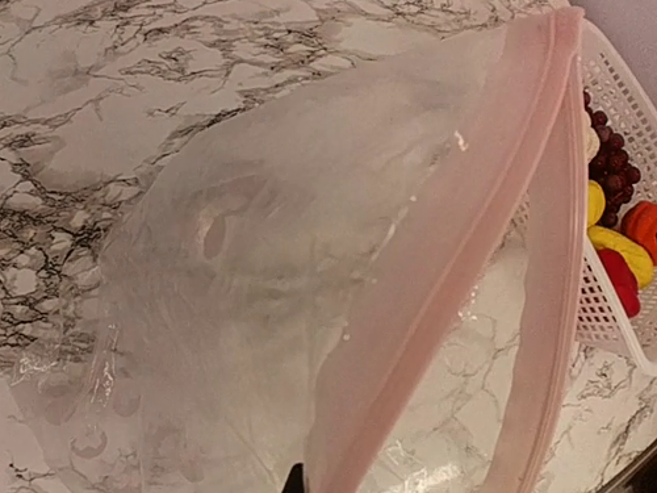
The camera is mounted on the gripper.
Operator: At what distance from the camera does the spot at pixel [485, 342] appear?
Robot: Depth: 15.2 in.
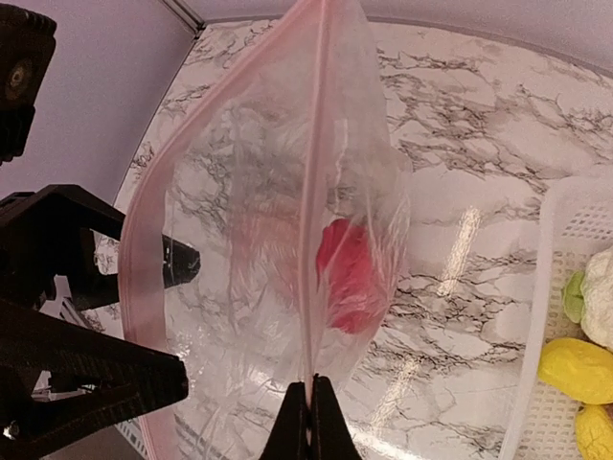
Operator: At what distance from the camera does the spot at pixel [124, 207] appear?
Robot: Depth: 23.6 in.
